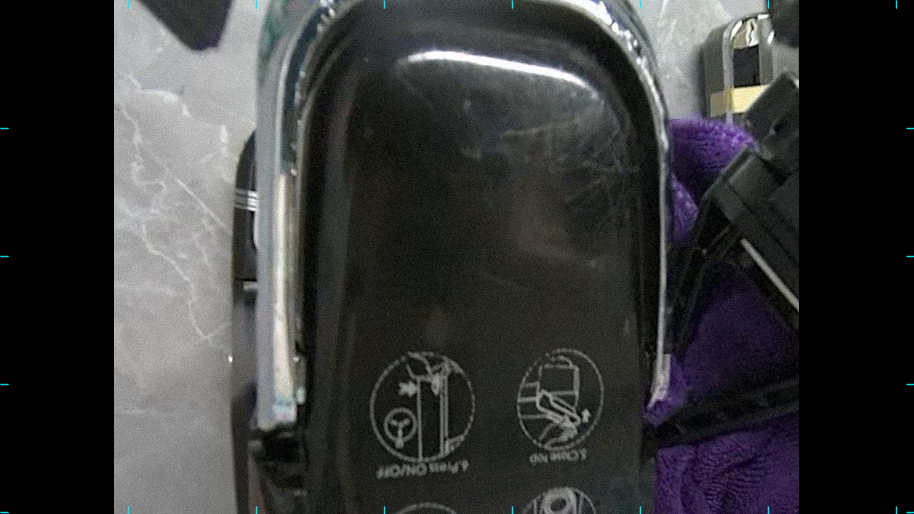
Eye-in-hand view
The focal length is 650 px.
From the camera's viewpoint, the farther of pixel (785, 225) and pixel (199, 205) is pixel (199, 205).
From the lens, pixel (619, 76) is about 5.8in away.
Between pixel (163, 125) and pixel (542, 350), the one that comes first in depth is pixel (542, 350).
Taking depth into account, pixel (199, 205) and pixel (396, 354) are 9.7in apart.
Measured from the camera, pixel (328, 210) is 5.3in away.
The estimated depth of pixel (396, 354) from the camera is 5.3in.
